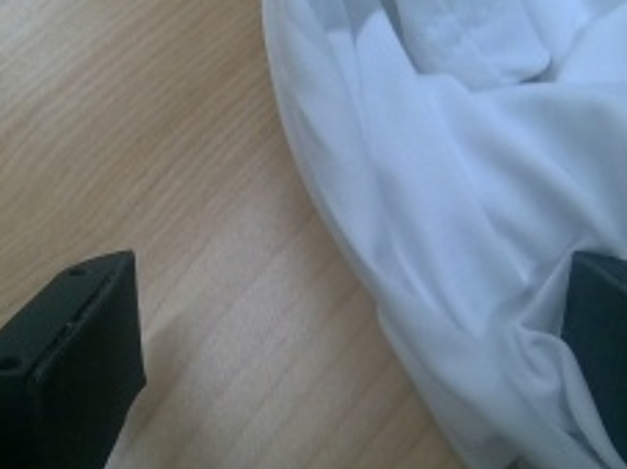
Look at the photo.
(1) I need to know which is nearer the camera, point [517, 362] or point [432, 17].
Solution: point [517, 362]
(2) I need to know which is nearer the camera, point [222, 335] or point [161, 17].
Solution: point [222, 335]
(3) How far does point [501, 326] lie from the point of view of this shot (centimetres)? Just the number.
Solution: 9.3
(4) is point [412, 103] further away than 20 centimetres from cam
Answer yes or no.
Solution: No.
